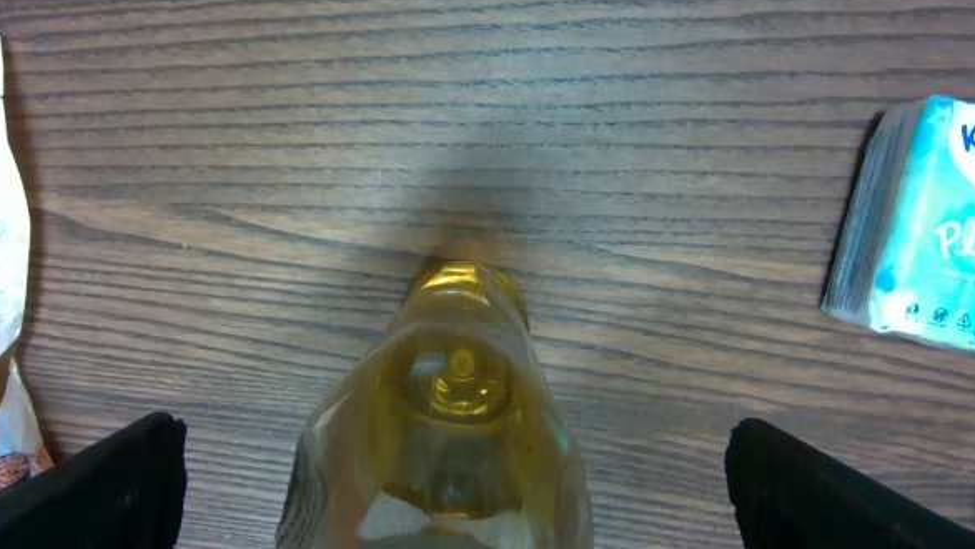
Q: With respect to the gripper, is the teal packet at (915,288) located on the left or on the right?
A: right
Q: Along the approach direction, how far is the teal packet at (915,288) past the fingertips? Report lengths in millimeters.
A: 74 millimeters
